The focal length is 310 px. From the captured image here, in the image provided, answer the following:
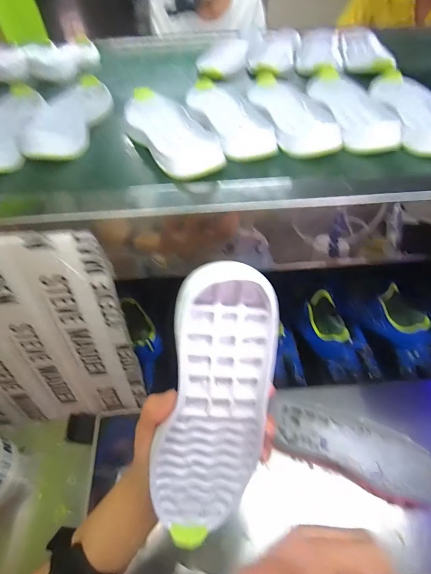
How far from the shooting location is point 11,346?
387mm

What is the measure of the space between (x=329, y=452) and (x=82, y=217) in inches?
17.19

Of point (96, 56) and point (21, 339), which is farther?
point (96, 56)

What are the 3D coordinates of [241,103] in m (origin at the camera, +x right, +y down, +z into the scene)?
(0.035, -0.249, 0.419)

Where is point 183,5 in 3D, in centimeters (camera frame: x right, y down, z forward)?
(-9.3, -82.7, 90.7)

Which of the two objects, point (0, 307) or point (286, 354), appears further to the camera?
point (286, 354)

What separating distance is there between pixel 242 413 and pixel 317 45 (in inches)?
28.70

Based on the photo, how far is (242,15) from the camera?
3.698 feet

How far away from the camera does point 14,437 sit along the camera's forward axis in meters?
0.604

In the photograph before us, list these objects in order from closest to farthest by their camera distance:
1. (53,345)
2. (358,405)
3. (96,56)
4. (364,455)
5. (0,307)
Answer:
(0,307) < (53,345) < (364,455) < (358,405) < (96,56)

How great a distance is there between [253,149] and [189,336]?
247 millimetres

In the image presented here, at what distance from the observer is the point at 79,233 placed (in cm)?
29.6

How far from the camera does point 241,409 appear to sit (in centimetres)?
24.0

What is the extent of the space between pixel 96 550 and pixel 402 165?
506 millimetres

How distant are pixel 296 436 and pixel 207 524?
22.2cm

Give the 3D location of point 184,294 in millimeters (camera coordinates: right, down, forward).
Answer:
(-22, 6, 220)

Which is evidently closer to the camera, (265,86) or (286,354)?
(265,86)

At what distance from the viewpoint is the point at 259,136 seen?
0.364 m

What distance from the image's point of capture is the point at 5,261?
0.305 m

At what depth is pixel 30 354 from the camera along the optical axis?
39.6 cm

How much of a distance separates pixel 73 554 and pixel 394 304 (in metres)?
0.635

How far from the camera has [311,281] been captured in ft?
2.030

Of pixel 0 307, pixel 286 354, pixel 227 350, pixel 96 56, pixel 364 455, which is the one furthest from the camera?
pixel 96 56
